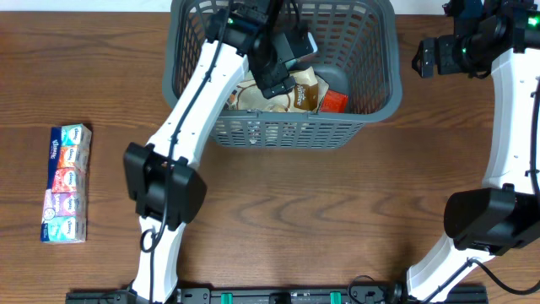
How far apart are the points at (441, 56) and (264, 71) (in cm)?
30.8
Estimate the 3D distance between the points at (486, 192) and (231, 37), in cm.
37.9
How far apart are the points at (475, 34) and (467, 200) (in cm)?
27.4
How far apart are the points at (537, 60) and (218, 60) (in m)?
0.400
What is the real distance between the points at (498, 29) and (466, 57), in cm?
12.8
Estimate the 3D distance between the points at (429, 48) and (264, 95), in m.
0.306
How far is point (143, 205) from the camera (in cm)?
54.6
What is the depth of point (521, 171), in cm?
44.7
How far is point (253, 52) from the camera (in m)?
0.574
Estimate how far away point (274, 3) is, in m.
0.613
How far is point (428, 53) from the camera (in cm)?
67.8
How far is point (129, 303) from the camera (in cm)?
67.8
